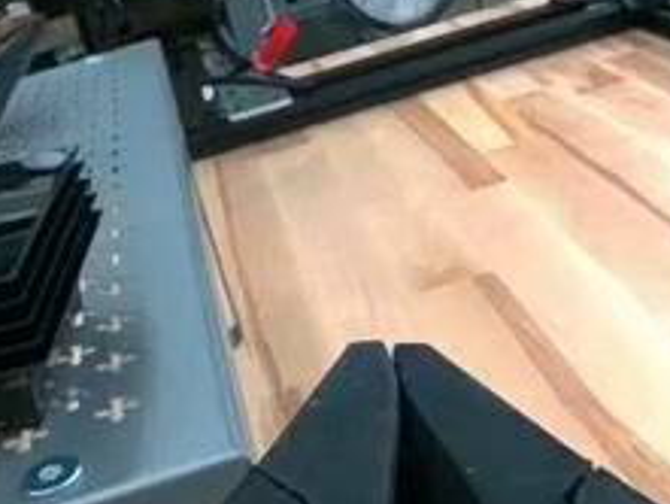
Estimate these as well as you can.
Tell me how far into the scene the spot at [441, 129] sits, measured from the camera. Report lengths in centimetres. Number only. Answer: 68.1
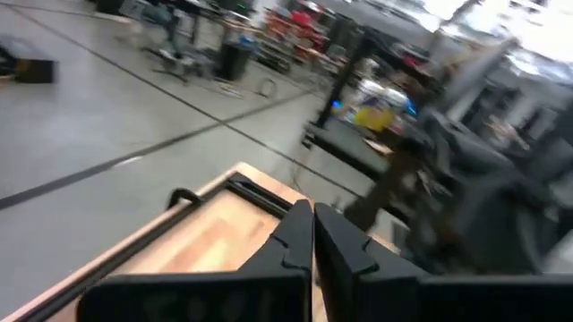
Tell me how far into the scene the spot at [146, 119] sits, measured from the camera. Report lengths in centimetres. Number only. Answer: 265.0
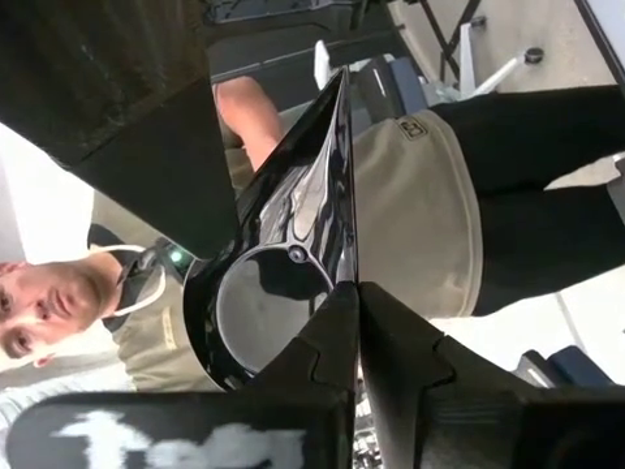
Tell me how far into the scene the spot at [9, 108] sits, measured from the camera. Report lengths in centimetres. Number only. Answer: 6.1
